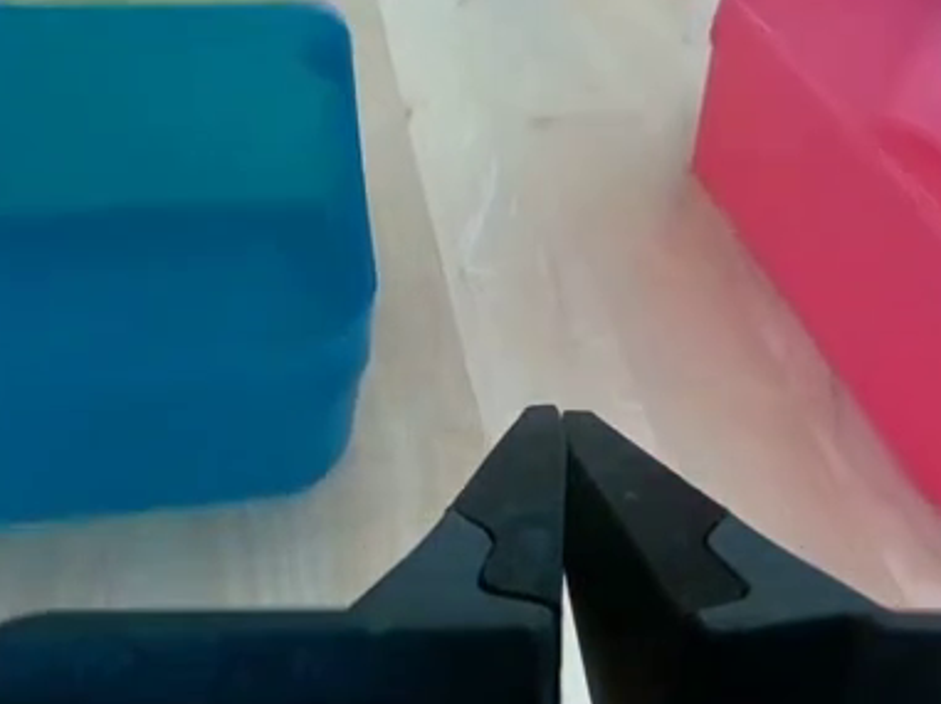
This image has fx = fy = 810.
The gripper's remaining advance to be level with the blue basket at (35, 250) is 13.8 cm.
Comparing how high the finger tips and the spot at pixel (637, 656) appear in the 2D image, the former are higher.
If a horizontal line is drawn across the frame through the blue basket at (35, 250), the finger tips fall below it.
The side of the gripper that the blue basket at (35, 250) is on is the left.
